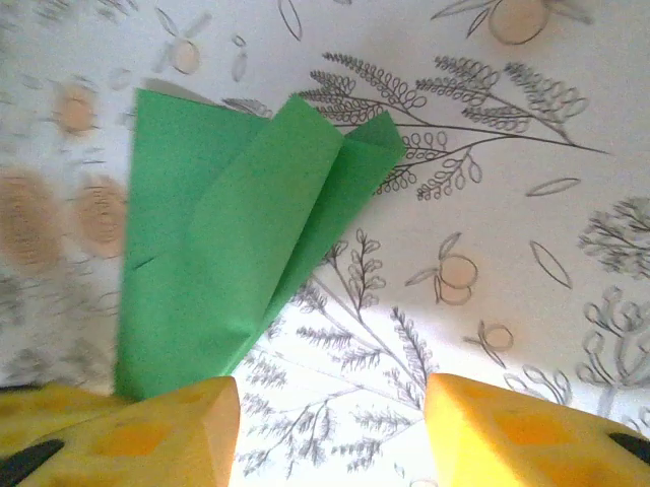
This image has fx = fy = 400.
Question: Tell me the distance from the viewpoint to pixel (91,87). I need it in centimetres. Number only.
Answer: 13.0

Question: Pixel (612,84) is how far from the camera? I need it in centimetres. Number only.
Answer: 8.4

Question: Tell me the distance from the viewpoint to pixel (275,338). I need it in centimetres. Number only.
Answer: 12.6

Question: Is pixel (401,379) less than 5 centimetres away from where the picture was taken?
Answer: No.

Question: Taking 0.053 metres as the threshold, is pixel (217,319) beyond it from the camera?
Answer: Yes.

